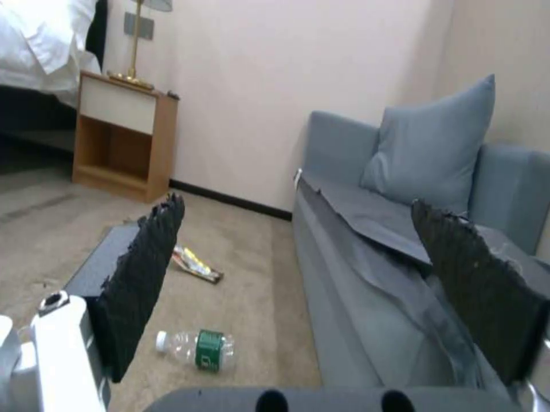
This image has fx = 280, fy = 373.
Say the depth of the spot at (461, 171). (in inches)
45.1 in

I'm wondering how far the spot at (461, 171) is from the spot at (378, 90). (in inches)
31.9 in

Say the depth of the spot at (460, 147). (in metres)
1.154 m

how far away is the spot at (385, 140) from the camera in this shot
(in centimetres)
159.8 cm

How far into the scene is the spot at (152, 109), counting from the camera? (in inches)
55.8 in

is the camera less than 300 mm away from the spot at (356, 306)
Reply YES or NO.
NO

